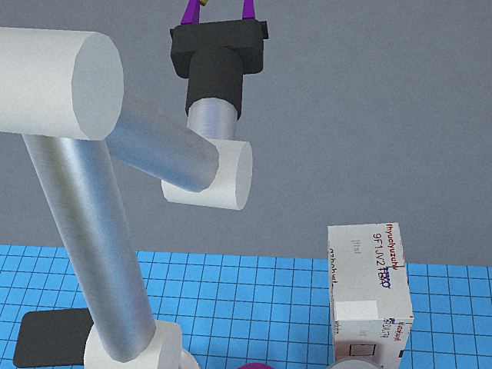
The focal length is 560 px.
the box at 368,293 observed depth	506 millimetres.
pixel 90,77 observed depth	323 millimetres.
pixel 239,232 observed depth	1634 millimetres.
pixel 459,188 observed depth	1623 millimetres.
